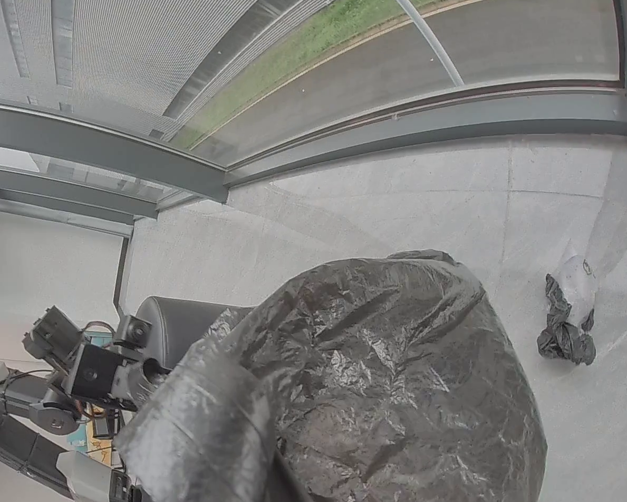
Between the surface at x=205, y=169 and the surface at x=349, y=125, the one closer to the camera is the surface at x=349, y=125.
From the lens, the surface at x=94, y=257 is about 2.87m away.
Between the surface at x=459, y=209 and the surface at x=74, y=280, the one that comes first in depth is the surface at x=459, y=209.
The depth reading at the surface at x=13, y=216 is 2.09m.
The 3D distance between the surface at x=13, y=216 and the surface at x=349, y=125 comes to 3.90m.
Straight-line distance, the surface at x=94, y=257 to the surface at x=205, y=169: 2.91m.
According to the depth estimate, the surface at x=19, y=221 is 2.15m from the camera.
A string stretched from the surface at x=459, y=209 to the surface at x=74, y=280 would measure 3.95m.
